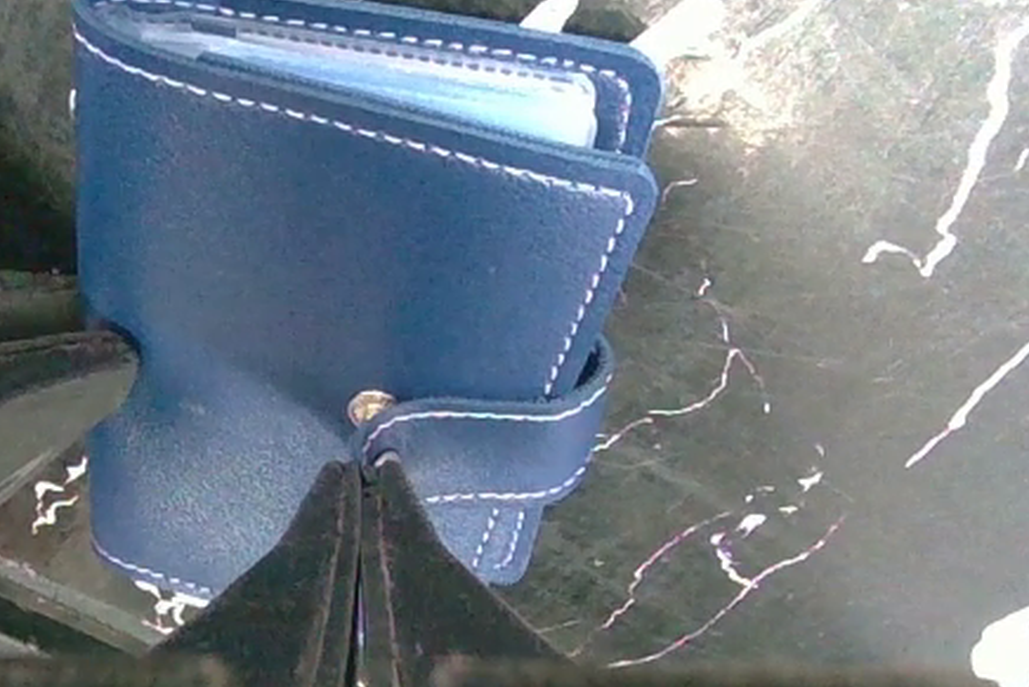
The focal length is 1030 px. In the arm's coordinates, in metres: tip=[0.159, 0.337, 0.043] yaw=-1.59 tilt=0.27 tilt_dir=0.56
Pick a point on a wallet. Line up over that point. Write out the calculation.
Wallet: pixel (369, 185)
Going straight down, the gripper lands at: (371, 434)
Offset right in the picture ~ 0.000 m
Offset up in the picture ~ 0.041 m
Picture right, in the arm's axes = (cos(yaw), sin(yaw)) = (cos(-1.59), sin(-1.59)) = (-0.019, -1.000)
Picture up, in the arm's axes = (-sin(yaw), cos(yaw)) = (1.000, -0.019)
Move = offset right * picture right + offset up * picture up = 0.000 * (-0.019, -1.000) + 0.041 * (1.000, -0.019) = (0.041, -0.001) m
New position = tip + move = (0.159, 0.337) + (0.041, -0.001) = (0.200, 0.336) m
Distance to move = sqrt(0.041**2 + (-0.001)**2) = 0.041 m
Lined up before moving (within 0.02 m)? 0.041 >= 0.02, so no
